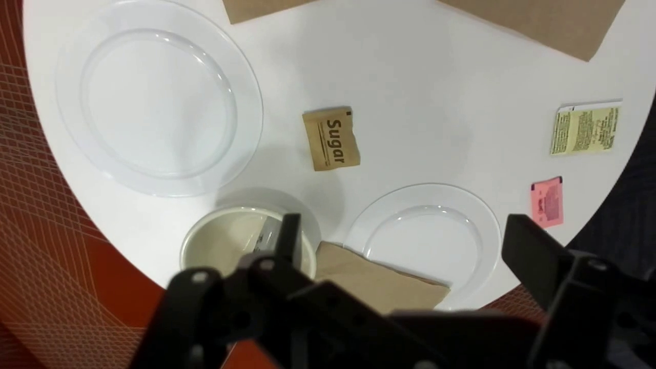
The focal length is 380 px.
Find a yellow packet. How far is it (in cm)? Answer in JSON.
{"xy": [586, 127], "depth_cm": 39.0}
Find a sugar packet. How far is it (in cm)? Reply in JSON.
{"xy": [331, 138], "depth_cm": 37.8}
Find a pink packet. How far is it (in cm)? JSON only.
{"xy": [547, 202], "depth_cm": 42.6}
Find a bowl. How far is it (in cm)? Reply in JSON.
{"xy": [210, 241], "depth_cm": 36.9}
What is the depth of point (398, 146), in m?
0.387
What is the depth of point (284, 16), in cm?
33.1
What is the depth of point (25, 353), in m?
0.752
